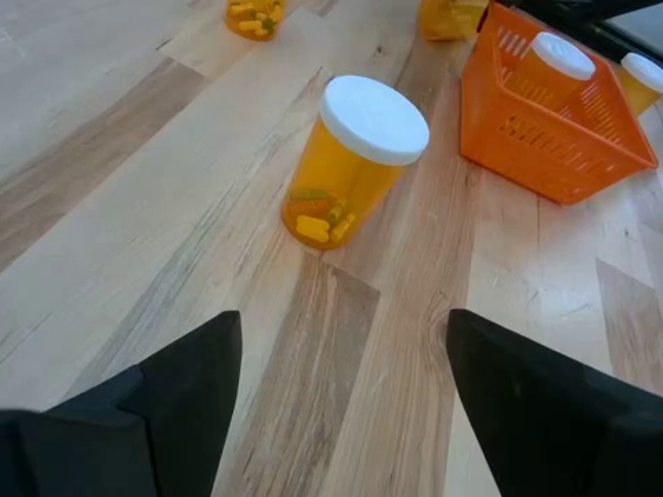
What's the grasp width for the pill bottle located at column 368, row 140 in cm? Reply in plain English.
=> I'd put it at 3.9cm.
How far off is the orange basket located at column 568, row 152 from whoever took this picture in cm? Reply in plain English.
=> I'd say 28.3cm.
Could you estimate how far the pill bottle located at column 368, row 140 is from the camera in cm? Reply in plain English.
=> 16.0cm, roughly.
The pill bottle located at column 368, row 140, length end to end in cm? Reply in plain English.
=> It's about 7.6cm long.
